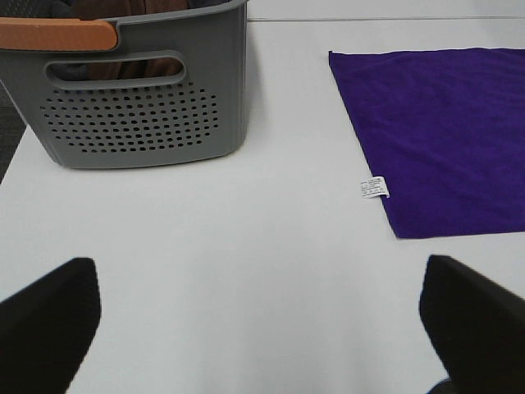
vertical error from the tool axis to the orange handle, wrist view (cm):
6.4 up
the tag left-right relation to gripper:
right
jaw tips to the orange handle forward along the tool axis (cm):
23.4
sideways offset of the orange handle from fingertips (cm):
15.3 to the left
viewer distance to the tag (cm):
45.5
